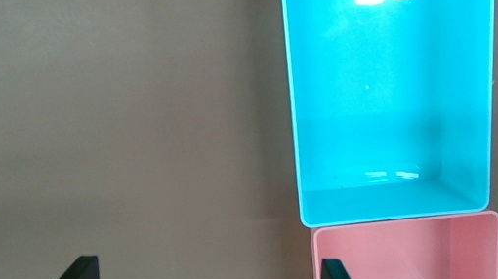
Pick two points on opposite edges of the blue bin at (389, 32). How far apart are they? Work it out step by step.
Actual size: about 25.1 cm
Opposite edges: (291, 94), (491, 78)
Size in pixels = sqrt((491 - 291)^2 + (94 - 78)^2) = 201 px
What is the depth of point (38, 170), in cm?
58.4
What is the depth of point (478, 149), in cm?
48.3
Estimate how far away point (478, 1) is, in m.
0.453
